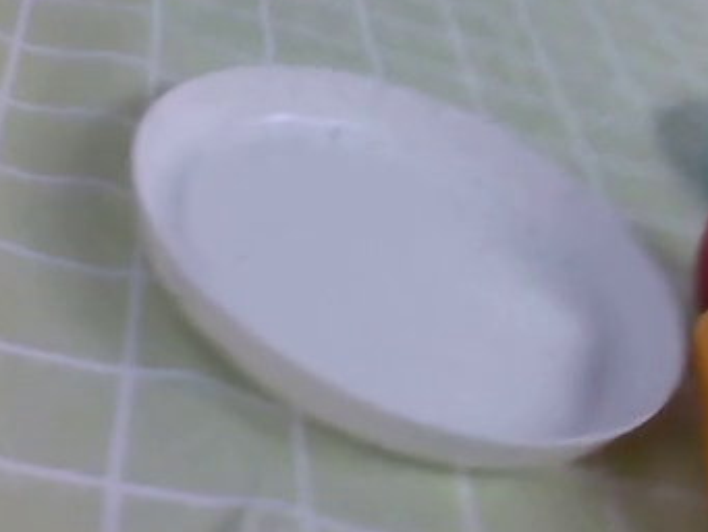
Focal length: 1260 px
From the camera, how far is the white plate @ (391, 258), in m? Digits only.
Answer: 0.408
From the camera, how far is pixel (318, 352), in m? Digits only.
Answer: 0.356
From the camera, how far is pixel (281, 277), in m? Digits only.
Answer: 0.378
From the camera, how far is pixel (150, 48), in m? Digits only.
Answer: 0.464
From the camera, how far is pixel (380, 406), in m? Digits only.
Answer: 0.316
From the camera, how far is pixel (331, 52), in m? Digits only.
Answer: 0.521
